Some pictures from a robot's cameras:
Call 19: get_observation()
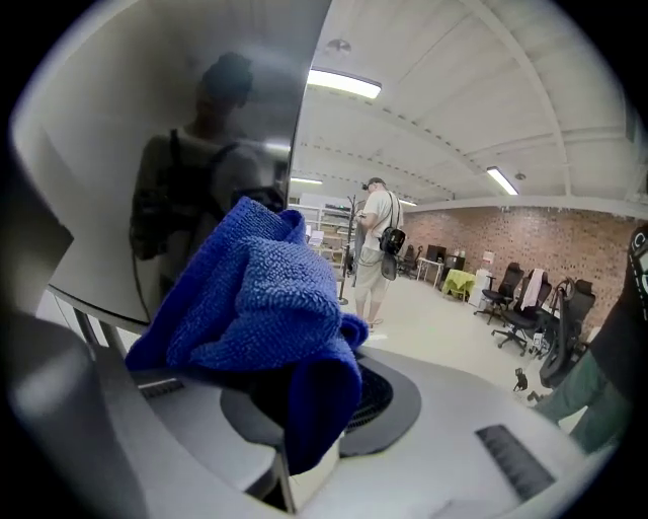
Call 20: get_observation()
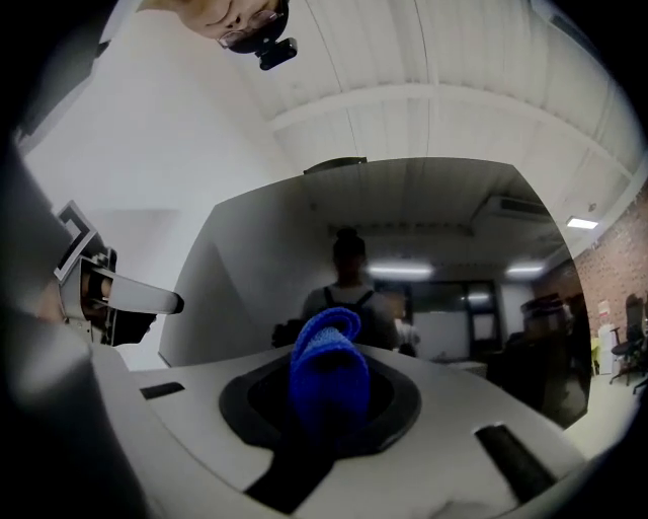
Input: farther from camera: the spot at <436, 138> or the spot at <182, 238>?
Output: the spot at <436, 138>
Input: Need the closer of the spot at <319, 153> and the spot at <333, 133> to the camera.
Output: the spot at <333, 133>
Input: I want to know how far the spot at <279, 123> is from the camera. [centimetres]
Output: 103 cm
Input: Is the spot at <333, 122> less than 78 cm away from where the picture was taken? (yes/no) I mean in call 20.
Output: no
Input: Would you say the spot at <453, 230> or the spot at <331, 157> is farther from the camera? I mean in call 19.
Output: the spot at <453, 230>
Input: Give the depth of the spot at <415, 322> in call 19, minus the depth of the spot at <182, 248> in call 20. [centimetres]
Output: 138 cm
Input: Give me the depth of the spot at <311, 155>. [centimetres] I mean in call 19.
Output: 303 cm
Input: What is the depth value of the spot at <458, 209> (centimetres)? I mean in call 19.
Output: 348 cm
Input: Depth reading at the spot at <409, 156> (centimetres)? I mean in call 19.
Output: 243 cm
